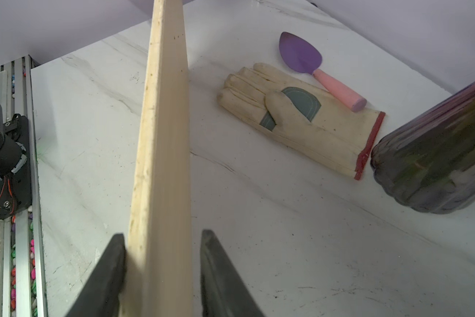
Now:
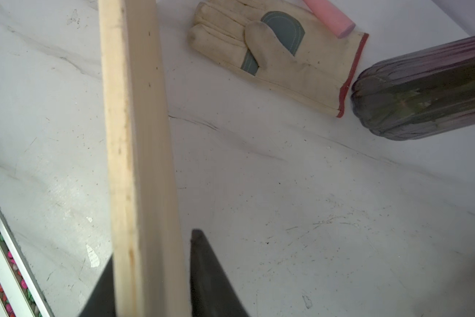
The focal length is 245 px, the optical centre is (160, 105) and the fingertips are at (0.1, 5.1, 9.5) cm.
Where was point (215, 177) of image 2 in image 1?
[226, 213]
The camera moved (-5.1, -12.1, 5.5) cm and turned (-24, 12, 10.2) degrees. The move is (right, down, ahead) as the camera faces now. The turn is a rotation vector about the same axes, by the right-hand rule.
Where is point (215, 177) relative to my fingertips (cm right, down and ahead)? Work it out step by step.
In image 1: (226, 213)
Lens distortion: small
Corrected for the turn = (226, 213) rotated by (24, -12, -10.2) degrees = (177, 95)
Parallax in y = 95 - 177 = -82 px
Pixels from centre = 95 - 105 = -10 px
Depth = (focal length × move down - pixels from centre × move ahead) / parallax = (245 × (-12.1) - (-10) × 5.5) / (-82) = (-2964.5 - (-55)) / (-82) = -2909.5 / (-82) = 35.5 cm
Right of the camera ≈ 8.0 cm
Down from the camera ≈ 9.7 cm
From the fingertips = (right, down, depth) - fingertips = (8.0, 9.7, 35.5) - (0.1, 5.1, 9.5) = (7.9, 4.6, 26.0) cm
If I closed now, would that point be between the fingertips? no
